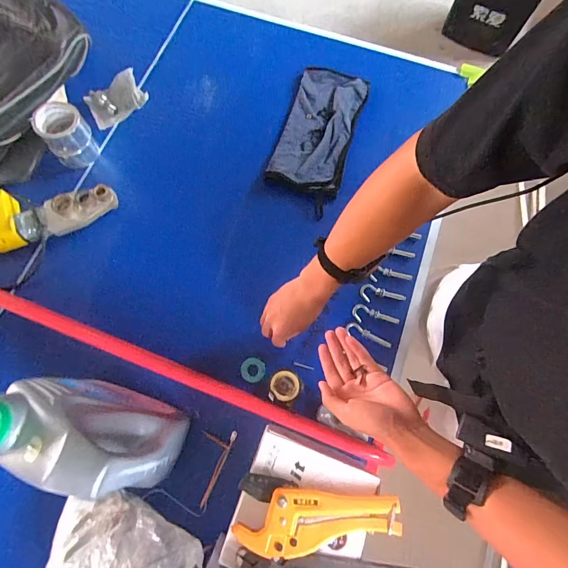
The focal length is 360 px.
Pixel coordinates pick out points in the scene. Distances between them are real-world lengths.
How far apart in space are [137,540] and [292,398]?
11.29 inches

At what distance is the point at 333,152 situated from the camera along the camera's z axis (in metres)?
0.77

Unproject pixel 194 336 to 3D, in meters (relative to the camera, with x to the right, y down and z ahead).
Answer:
(-0.201, 0.116, 0.798)

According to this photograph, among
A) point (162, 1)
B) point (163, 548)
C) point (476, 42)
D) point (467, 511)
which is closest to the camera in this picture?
point (467, 511)

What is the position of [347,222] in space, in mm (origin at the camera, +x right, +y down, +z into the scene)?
(79, -76, 445)

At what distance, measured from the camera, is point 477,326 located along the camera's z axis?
1.572 ft

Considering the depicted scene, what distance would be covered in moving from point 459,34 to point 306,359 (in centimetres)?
173.0

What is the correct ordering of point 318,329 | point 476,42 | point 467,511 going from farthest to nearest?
point 476,42
point 318,329
point 467,511

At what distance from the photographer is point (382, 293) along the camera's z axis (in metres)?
0.69

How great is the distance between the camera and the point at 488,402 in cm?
42.9

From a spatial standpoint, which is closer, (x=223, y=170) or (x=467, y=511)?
(x=467, y=511)

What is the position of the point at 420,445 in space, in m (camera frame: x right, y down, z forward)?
(0.157, 0.186, 0.409)

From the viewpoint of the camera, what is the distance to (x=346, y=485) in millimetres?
498

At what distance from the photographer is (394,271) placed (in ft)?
2.29

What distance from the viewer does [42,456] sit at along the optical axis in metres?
0.36

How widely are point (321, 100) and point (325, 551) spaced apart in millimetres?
843

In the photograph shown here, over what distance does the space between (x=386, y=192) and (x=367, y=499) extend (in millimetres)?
402

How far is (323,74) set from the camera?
32.01 inches

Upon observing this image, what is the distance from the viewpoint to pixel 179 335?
31.47 inches

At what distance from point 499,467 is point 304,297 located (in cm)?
30.8

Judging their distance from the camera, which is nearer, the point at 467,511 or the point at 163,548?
the point at 467,511

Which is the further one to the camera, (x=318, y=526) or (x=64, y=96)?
(x=64, y=96)

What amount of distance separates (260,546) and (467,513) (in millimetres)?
248
